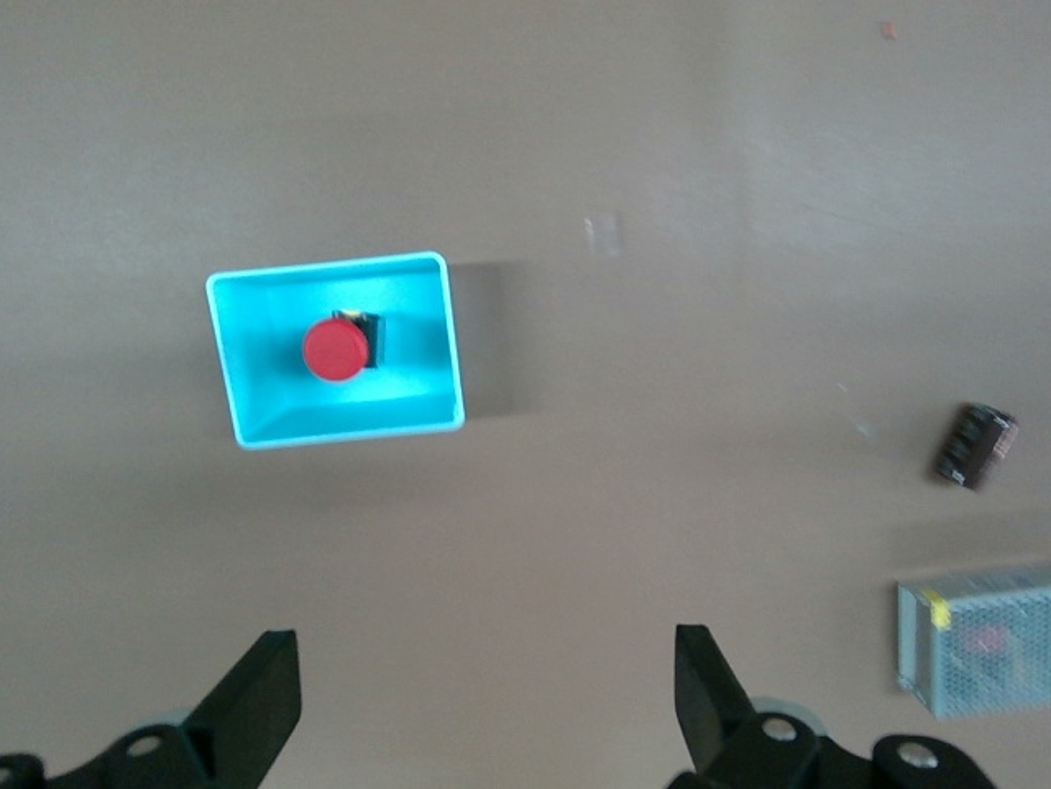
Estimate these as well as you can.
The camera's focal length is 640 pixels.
How wide is the red button, for grasping purposes, in cm? 3.8
